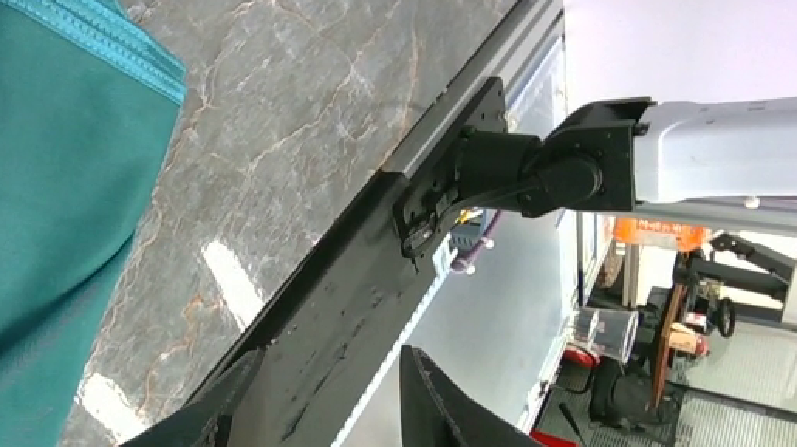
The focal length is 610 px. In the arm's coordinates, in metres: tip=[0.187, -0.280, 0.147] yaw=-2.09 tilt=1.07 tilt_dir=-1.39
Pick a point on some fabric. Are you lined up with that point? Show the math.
Fabric: pixel (41, 102)
Going straight down, the gripper lands at: (54, 280)
Error right in the picture: about 0.000 m
Error up in the picture: about 0.062 m
Picture right, in the arm's axes = (cos(yaw), sin(yaw)) = (cos(-2.09), sin(-2.09)) = (-0.496, -0.868)
Picture up, in the arm's axes = (-sin(yaw), cos(yaw)) = (0.868, -0.496)
Move = error right * picture right + error up * picture up = 0.000 * (-0.496, -0.868) + 0.062 * (0.868, -0.496) = (0.054, -0.031) m
Target = tip + move = (0.187, -0.280) + (0.054, -0.031) = (0.241, -0.311) m
Distance to move = sqrt(0.054^2 + (-0.031)^2) = 0.062 m
Lined up (within 0.02 m)? 0.062 >= 0.02, so no
